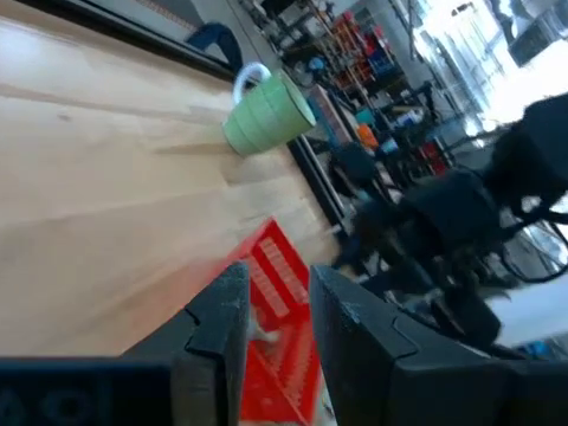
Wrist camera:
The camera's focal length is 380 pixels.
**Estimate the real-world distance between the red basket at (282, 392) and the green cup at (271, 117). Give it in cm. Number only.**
33.9

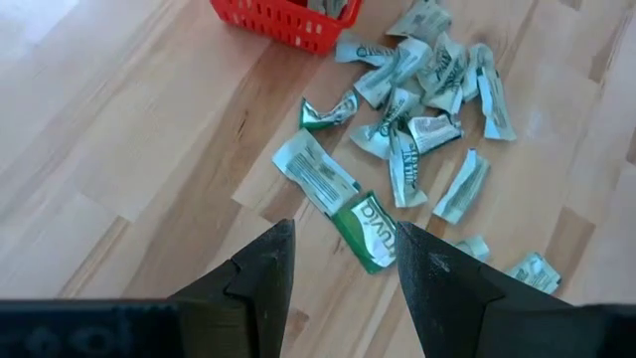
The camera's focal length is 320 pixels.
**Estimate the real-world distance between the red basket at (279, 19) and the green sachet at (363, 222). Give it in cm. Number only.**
15.3

